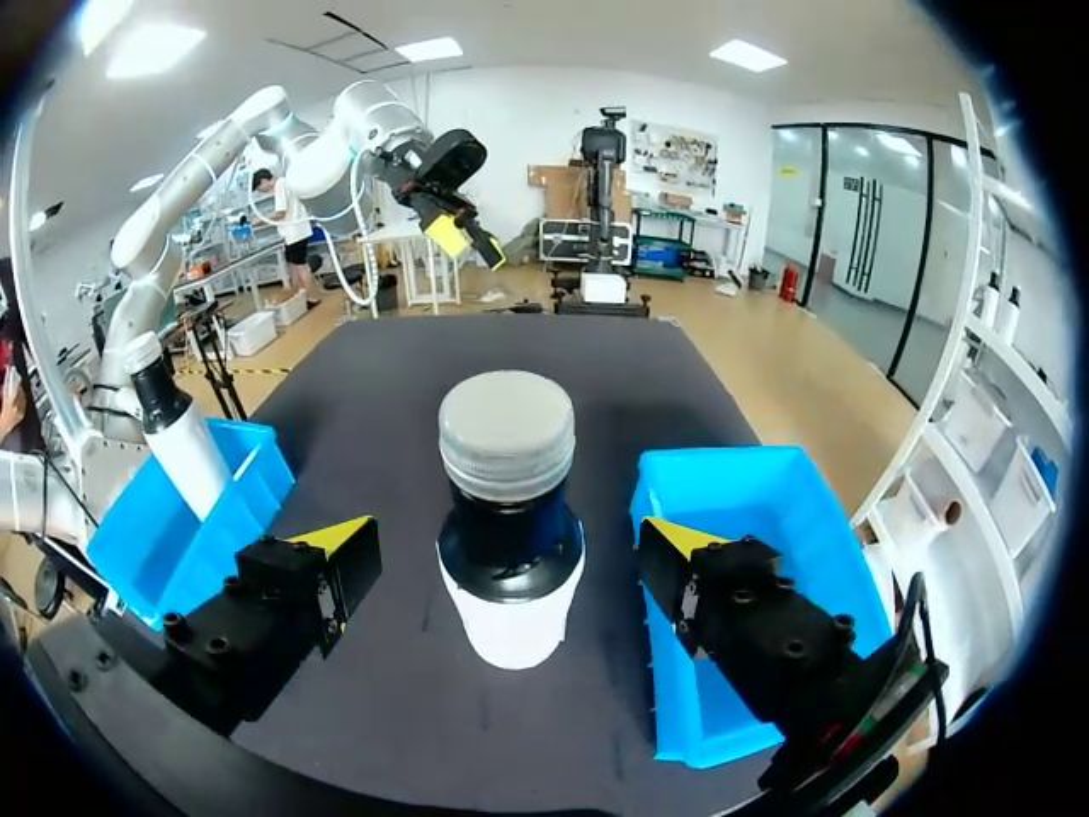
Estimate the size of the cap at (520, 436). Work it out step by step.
Actual span ≈ 3.6 cm
Endpoints: (441, 436), (574, 436)
Span in pixels = 574 - 441 = 133 px
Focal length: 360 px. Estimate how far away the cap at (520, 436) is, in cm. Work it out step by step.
Distance = focal length * actual span / span in pixels = 360 * 3.6 / 133 = 9.7 cm
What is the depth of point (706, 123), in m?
2.999
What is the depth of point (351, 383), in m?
0.480
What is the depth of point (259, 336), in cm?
226.6
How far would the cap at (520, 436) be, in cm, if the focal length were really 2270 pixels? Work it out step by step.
Distance = focal length * actual span / span in pixels = 2270 * 3.6 / 133 = 61.4 cm
